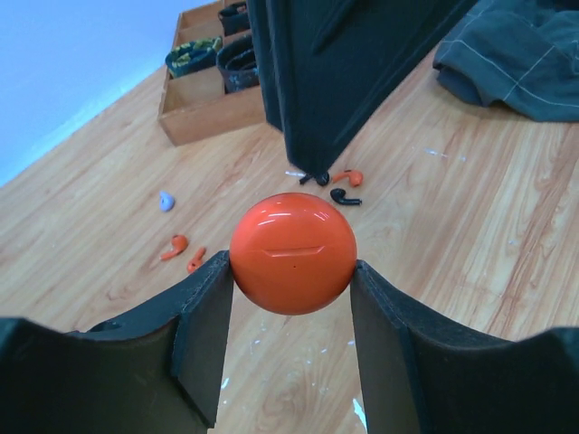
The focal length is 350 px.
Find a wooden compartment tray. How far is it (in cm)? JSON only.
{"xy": [197, 110], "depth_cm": 44.0}
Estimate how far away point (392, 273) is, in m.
0.291
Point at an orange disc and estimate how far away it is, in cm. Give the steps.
Position in the image: (292, 250)
Opposite edges: (248, 298), (337, 210)
Size in the image = sqrt((337 - 248)**2 + (298 - 210)**2) = 125 px
Real size ~ 4.7 cm
Distance = focal length * real size / size in the image = 350 * 4.7 / 125 = 13.2 cm
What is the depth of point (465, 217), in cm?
30.7
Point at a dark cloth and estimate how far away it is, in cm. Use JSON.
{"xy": [511, 53], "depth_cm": 35.1}
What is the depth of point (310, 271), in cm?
12.9
